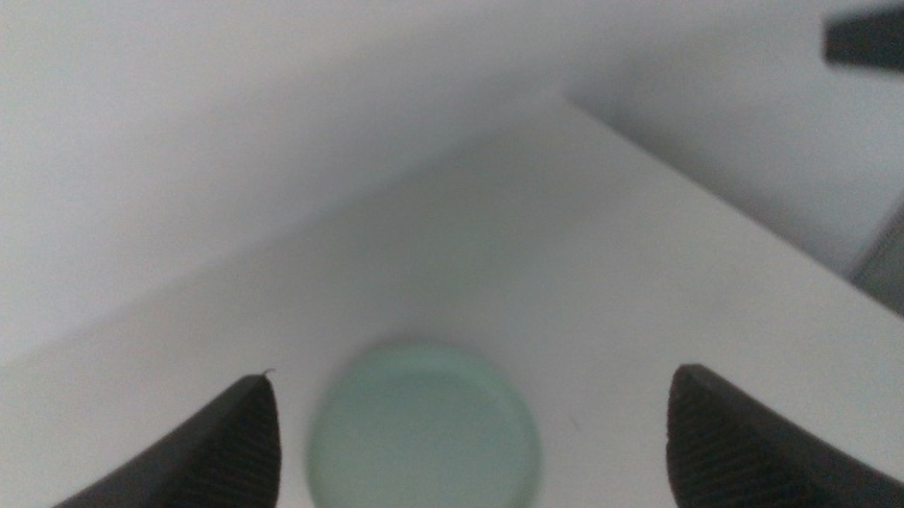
Along where the gripper points, the separation between its tips and the green bowl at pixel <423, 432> is 35 cm.
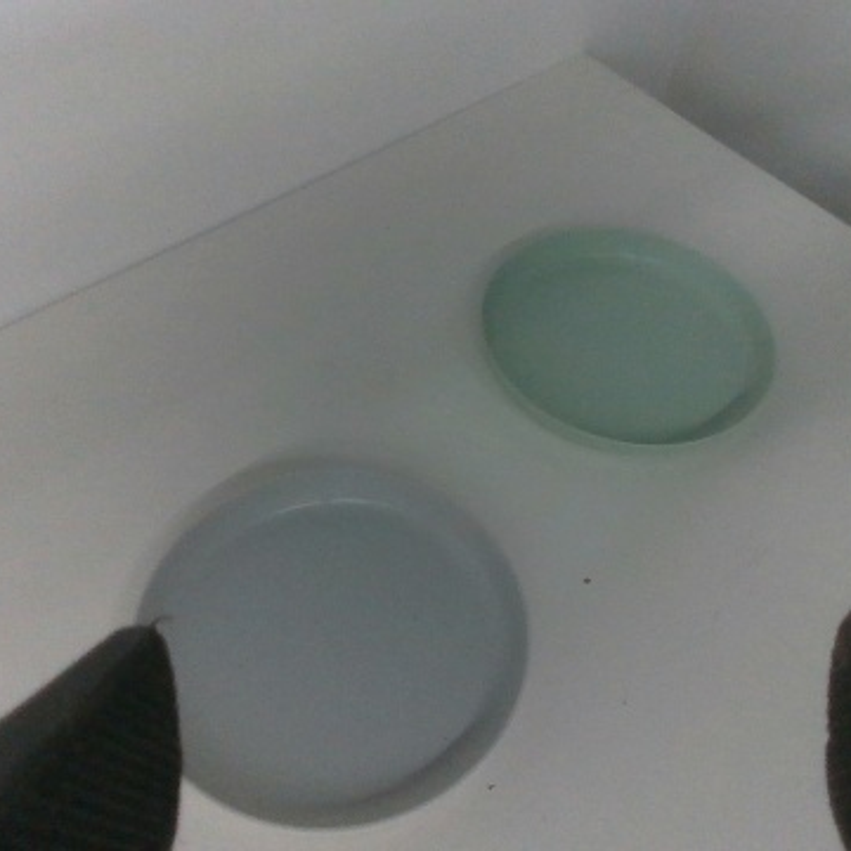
Along where the gripper points, the separation between its tips and the grey bowl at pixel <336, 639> is 35 cm.
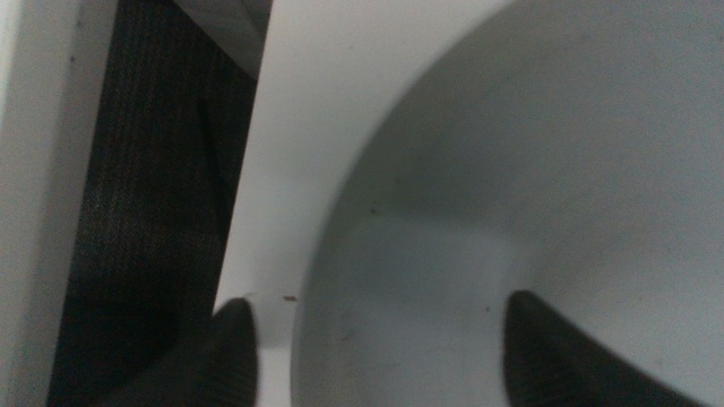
Along where the gripper points, the separation between its tips and the grey bowl at pixel <509, 205> is 3 cm.
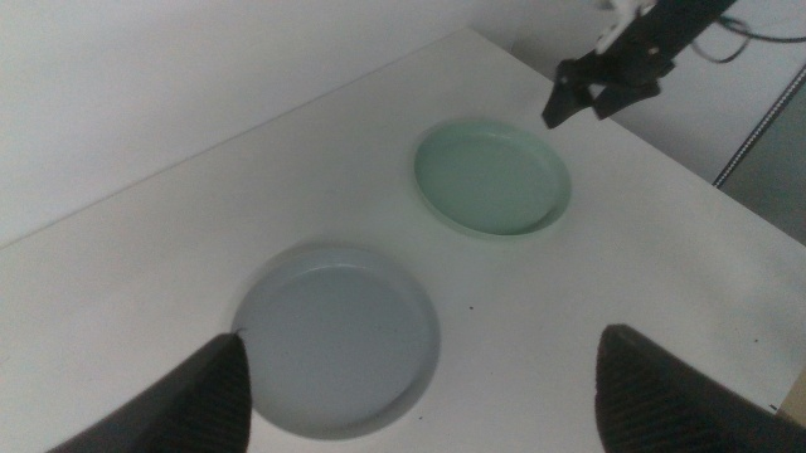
Along where the gripper points, the separation between its tips and the grey bowl at pixel <338, 340> is 35 cm.
